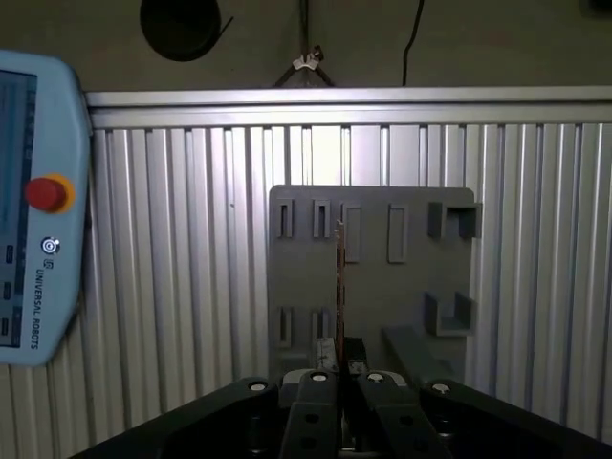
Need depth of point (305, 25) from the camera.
About 44.0 inches.
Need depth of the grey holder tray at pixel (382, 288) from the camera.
About 15.2 inches.
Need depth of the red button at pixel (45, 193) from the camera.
About 13.0 inches.
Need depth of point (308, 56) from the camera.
About 33.2 inches.
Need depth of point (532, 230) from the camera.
About 15.3 inches.
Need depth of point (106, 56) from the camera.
About 46.4 inches.
